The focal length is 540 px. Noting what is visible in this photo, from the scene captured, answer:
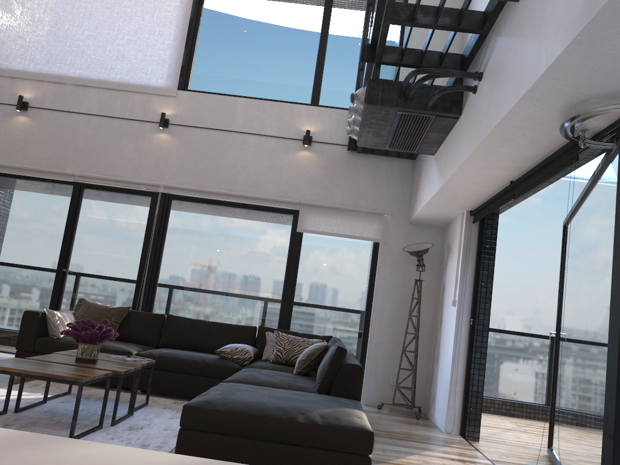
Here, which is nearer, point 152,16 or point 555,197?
point 152,16

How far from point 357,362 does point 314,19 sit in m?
4.47

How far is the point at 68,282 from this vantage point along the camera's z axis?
619 centimetres

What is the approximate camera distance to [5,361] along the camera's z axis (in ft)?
10.7

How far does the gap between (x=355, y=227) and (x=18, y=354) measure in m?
3.57

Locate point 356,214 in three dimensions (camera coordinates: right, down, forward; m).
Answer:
(0.53, -0.30, 6.12)

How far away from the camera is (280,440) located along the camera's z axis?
2720 millimetres

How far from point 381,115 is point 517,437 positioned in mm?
3477

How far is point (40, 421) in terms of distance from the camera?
3.32 m

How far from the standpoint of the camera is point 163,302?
6129 millimetres

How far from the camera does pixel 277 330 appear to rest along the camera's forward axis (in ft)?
18.1

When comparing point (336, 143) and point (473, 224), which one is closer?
point (473, 224)

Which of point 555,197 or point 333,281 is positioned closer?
point 333,281

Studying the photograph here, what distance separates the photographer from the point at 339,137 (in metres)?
6.26

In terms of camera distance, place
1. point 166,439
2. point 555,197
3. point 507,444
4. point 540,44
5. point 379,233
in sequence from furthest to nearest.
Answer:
point 555,197, point 379,233, point 507,444, point 166,439, point 540,44

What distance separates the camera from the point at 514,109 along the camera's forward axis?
108 inches

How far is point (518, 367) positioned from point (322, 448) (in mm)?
4987

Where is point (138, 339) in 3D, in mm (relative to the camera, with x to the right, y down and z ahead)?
(-1743, 1001, 5450)

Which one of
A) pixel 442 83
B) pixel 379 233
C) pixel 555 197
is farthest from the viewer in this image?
pixel 555 197

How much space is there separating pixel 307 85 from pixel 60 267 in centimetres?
359

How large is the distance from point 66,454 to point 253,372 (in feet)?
12.4

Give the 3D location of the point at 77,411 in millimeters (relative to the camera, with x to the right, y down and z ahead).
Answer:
(-1299, 955, 3005)

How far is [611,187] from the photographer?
2.96m
